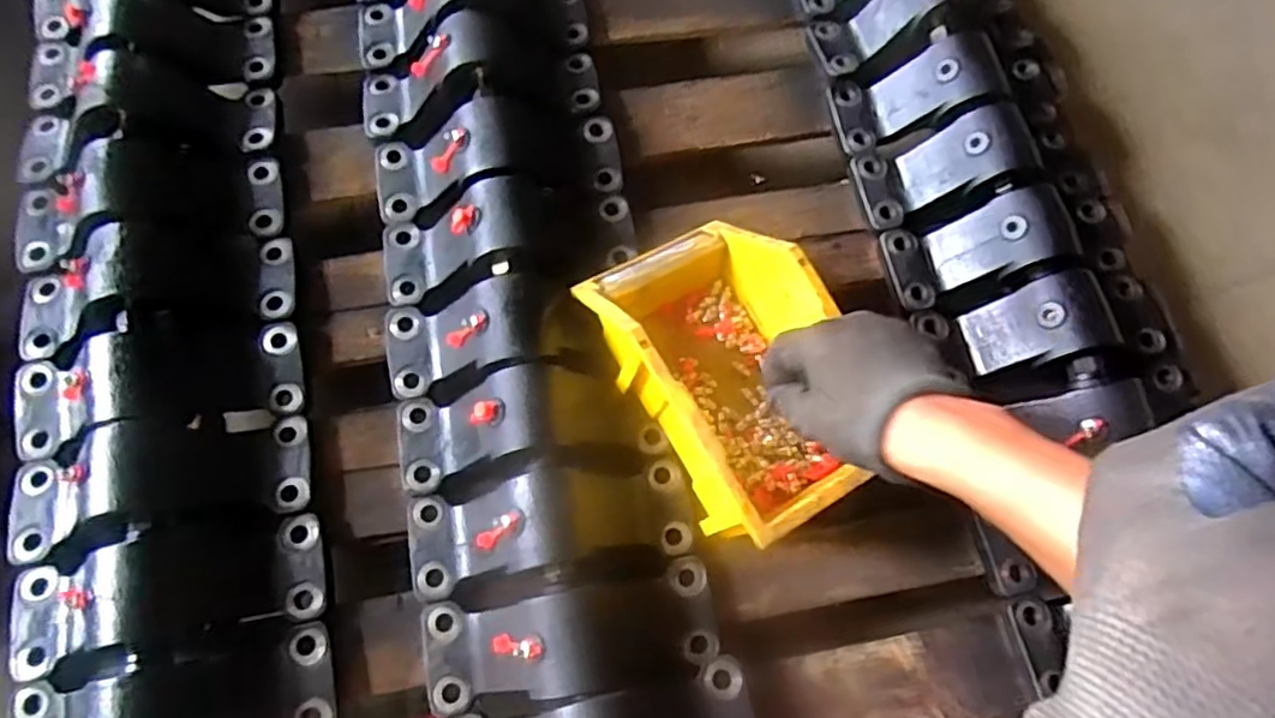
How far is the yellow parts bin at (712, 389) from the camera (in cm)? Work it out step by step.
Endpoints: (668, 242), (808, 521)
Actual span ≈ 24.6 cm
Apparent span = √((808 - 668)² + (521 - 242)²) = 312 px
Focal length ≈ 750 px
Depth = focal length · actual span / apparent span = 750 · 24.6 / 312 = 59.1 cm
